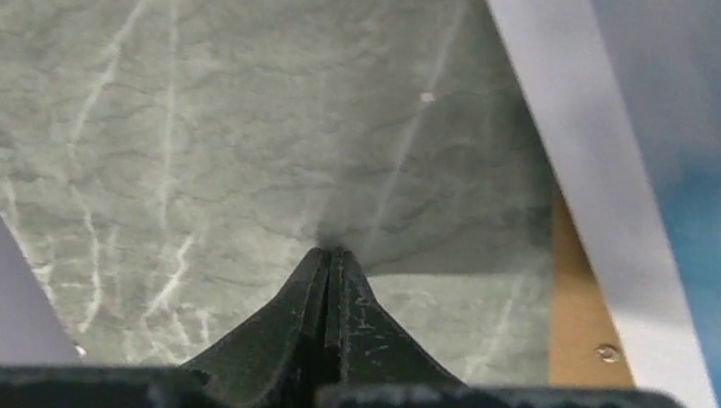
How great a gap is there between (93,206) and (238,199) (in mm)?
44

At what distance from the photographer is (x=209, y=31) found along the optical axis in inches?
4.83

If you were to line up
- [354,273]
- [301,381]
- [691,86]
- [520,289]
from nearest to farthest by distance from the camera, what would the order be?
1. [301,381]
2. [691,86]
3. [354,273]
4. [520,289]

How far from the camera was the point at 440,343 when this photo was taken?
16.0 centimetres

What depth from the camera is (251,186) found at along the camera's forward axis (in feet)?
0.47

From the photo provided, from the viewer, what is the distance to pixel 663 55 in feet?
0.33

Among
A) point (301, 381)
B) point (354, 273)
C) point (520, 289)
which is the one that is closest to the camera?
point (301, 381)

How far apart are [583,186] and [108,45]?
0.10 metres

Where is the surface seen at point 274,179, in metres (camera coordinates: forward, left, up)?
(0.141, 0.019, 0.006)

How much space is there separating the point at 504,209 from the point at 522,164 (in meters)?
0.01

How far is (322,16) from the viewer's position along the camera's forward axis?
0.12 m

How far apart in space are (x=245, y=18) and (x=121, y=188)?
0.202 feet

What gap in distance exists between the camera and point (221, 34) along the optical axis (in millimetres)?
122

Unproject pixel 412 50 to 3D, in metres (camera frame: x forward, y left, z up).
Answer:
(0.114, -0.010, 0.028)

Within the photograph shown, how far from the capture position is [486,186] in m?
0.13

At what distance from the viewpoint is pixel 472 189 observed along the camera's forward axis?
13.0 cm

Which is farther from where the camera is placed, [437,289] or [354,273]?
[437,289]

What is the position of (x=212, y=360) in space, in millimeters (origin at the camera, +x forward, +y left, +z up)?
(82, 19, -20)

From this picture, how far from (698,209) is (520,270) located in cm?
4.0

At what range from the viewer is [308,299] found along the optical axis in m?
0.11

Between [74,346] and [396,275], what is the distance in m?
0.12

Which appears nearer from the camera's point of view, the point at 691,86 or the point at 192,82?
the point at 691,86

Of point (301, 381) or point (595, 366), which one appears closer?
point (301, 381)
